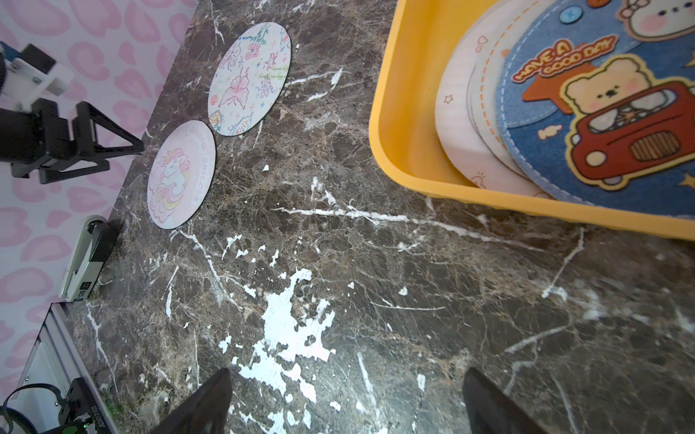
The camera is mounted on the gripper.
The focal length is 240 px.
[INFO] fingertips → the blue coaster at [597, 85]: 23 cm
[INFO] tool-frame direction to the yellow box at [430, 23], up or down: up
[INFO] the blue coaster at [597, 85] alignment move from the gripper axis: right 17 cm and up 9 cm
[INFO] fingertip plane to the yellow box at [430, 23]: 23 cm
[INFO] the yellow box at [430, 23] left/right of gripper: right
